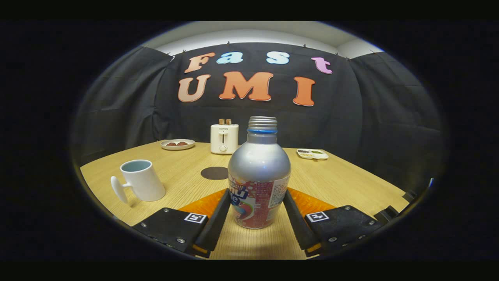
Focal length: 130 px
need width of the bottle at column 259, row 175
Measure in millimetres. about 62 millimeters
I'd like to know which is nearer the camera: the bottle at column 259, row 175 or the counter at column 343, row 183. the bottle
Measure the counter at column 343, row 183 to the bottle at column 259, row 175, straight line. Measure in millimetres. about 361 millimeters
